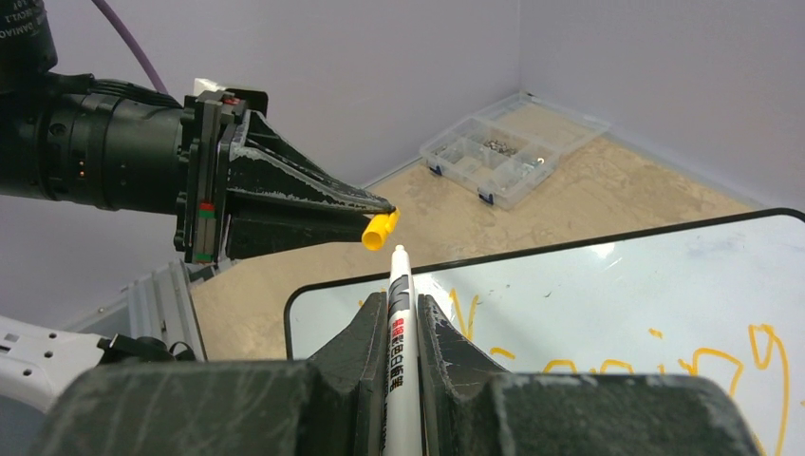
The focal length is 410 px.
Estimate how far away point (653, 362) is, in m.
0.30
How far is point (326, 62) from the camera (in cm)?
62.8
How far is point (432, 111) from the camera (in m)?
0.78
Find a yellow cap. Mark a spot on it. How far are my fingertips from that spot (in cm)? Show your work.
Where the fingertips would meet: at (404, 307), depth ~ 14.8 cm
Yellow cap: at (378, 230), depth ~ 20.0 cm
Forward = object depth - fingertip depth = 20.0 - 14.8 = 5.2 cm
Right of the fingertips ~ -1.4 cm
Down from the fingertips ~ -2.8 cm
Straight-line distance = sqrt(forward**2 + right**2 + down**2) = sqrt(5.2**2 + (-1.4)**2 + (-2.8)**2) = 6.1 cm
